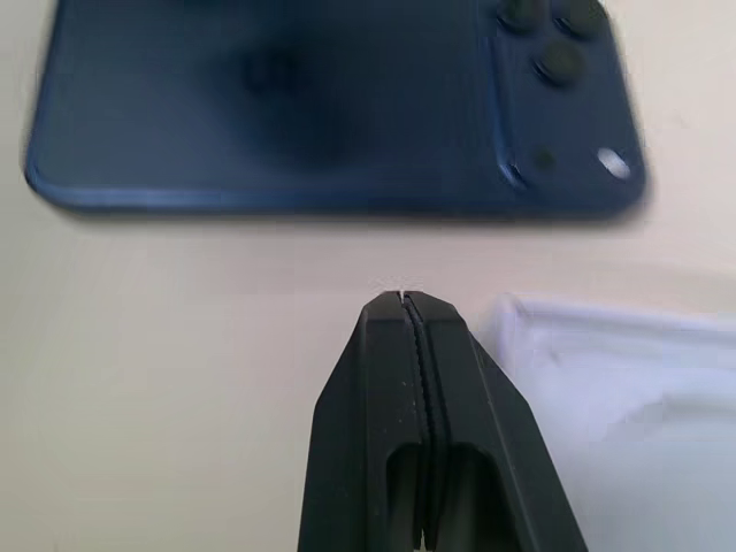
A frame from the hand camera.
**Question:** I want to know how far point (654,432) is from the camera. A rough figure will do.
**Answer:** 0.10 meters

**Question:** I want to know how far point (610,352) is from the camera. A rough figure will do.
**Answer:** 0.11 meters

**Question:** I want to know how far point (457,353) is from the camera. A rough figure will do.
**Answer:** 0.07 meters

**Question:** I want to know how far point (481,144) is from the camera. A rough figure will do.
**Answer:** 0.12 meters

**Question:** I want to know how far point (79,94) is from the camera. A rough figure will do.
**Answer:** 0.12 meters

